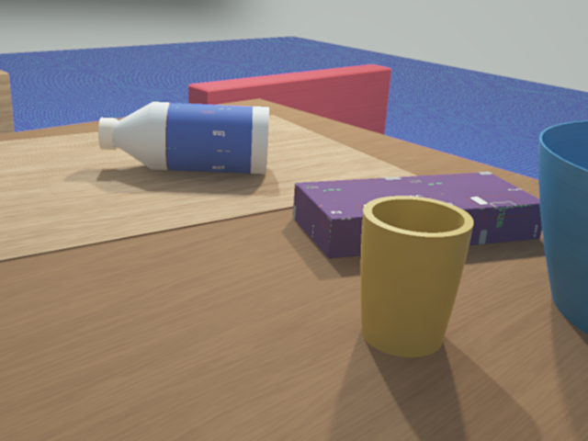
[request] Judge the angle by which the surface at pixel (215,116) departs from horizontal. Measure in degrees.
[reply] 33 degrees
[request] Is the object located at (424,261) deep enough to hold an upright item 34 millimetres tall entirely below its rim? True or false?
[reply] true
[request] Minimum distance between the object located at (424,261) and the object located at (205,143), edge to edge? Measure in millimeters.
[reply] 248 millimetres
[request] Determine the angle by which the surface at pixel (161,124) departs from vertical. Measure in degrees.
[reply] 36 degrees
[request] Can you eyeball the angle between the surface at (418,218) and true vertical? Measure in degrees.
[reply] 2 degrees
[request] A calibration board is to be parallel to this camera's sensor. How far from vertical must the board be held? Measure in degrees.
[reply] 22 degrees
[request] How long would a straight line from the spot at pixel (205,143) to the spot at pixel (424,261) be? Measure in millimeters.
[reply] 325 millimetres
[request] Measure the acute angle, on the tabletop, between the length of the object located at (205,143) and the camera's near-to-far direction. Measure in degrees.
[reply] 86 degrees
